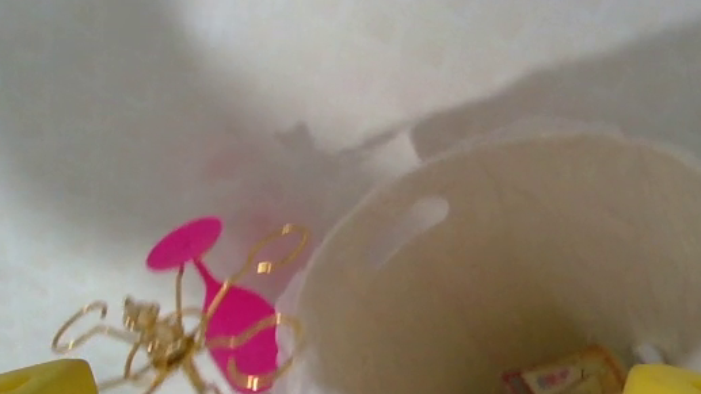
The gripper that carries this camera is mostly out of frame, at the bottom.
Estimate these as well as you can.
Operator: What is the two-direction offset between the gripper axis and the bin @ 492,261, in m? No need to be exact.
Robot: right by 0.12; down by 0.19
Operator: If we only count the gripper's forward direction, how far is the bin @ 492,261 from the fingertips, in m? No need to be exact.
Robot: 0.33
